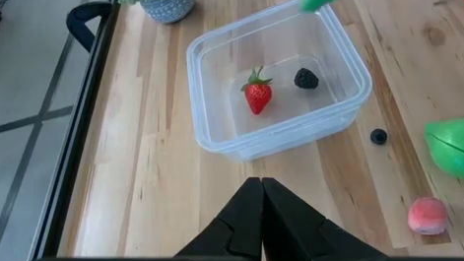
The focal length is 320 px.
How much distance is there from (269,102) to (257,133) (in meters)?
0.094

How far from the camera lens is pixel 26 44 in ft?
9.469

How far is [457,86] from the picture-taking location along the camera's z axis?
30.9 cm

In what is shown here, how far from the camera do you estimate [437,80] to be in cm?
32.0

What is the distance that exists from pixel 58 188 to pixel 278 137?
0.953 feet

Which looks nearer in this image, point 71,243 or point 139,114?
point 71,243

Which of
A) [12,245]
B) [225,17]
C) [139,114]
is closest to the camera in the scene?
[139,114]

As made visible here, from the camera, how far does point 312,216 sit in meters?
0.075

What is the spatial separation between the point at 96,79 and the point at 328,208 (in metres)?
0.416

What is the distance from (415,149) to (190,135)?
9.61 inches

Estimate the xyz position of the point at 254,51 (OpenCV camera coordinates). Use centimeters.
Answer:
(2.9, -9.9, 40.4)

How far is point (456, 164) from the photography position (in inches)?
9.57

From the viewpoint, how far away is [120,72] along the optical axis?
517 millimetres

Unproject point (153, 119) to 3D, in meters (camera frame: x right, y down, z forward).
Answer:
(-0.106, -0.014, 0.432)

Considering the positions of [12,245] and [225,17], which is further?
[12,245]

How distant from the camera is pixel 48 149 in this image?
6.476 feet

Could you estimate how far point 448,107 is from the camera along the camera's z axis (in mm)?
301

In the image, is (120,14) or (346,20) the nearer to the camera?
(346,20)

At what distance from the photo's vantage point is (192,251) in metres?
0.059

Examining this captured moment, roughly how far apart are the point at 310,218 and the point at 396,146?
0.264 metres

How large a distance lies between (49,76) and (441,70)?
269.1 centimetres

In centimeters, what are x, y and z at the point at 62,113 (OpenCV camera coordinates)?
(-112.6, -11.7, 213.2)

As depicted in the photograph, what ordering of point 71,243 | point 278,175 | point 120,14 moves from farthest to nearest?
point 120,14 → point 71,243 → point 278,175
